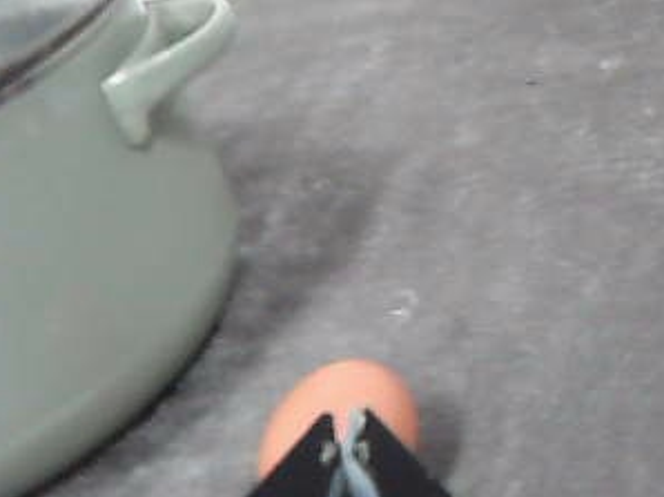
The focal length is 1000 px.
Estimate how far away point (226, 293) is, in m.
0.399
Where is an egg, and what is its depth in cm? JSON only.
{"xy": [346, 386], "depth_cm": 30.0}
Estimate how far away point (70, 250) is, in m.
0.322
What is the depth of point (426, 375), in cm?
35.0
